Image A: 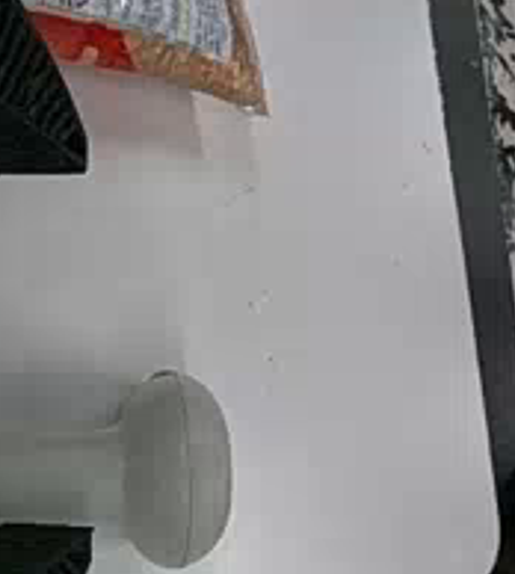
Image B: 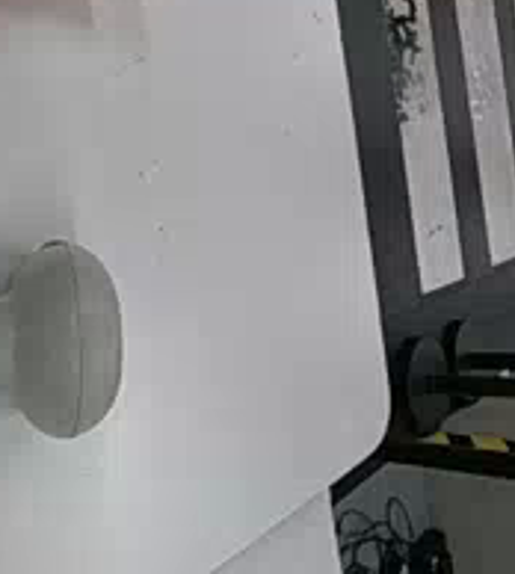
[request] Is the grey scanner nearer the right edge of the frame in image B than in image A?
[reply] No
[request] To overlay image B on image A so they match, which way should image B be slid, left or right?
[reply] Right
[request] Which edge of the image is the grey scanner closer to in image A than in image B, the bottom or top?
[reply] Bottom
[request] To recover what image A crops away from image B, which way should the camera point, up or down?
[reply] Down
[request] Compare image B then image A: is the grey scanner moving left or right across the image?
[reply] Right
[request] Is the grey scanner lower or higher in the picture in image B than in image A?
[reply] Higher
